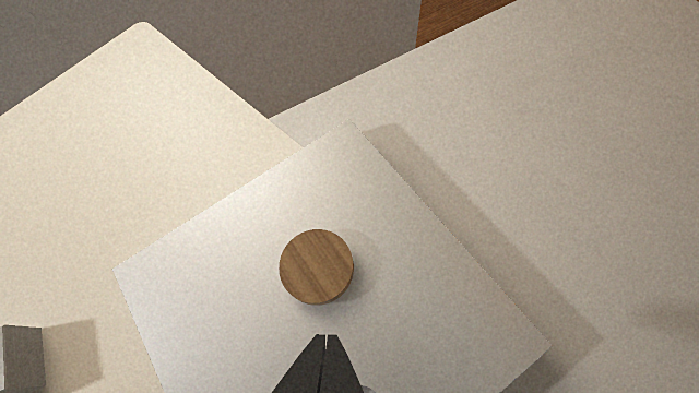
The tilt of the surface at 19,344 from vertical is 0°.
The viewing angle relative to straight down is 24°.
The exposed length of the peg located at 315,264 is 0.011 metres.
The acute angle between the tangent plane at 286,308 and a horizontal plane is 0°.
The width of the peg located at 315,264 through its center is 0.048 metres.
